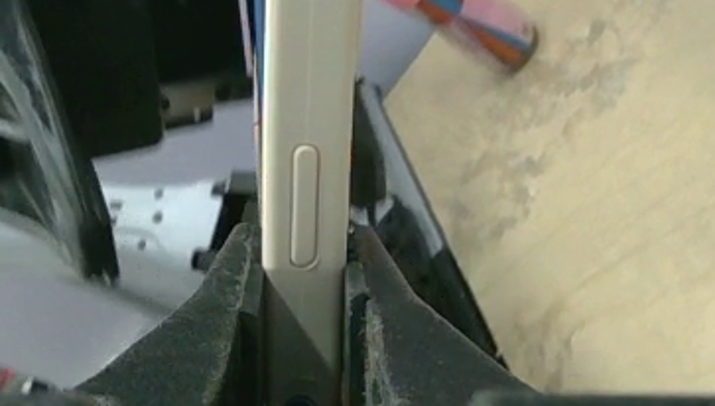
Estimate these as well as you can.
Query: Estimate depth: point (x=578, y=152).
Result: 51.0 cm
Query: how far is it point (x=578, y=152) to point (x=288, y=405)
Result: 41.9 cm
Query: closer one? point (x=154, y=144) / point (x=450, y=211)
Result: point (x=154, y=144)
Query: What depth does the camera see point (x=288, y=405) at?
Result: 11.9 cm
Query: please estimate depth for point (x=664, y=69)
Result: 48.0 cm
